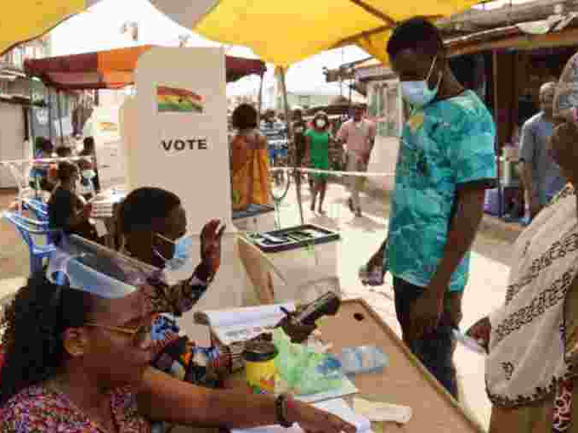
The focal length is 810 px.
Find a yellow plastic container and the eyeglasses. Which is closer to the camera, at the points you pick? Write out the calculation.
Yellow plastic container: pixel (260, 368), depth ≈ 171.5 cm
Eyeglasses: pixel (133, 328), depth ≈ 148.4 cm
Compare the depths: 148.4 < 171.5
Closer to the camera: eyeglasses
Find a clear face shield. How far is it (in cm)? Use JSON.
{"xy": [107, 283], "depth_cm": 145.5}
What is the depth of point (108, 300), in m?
1.451
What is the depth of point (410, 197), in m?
2.222
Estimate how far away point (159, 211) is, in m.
2.376
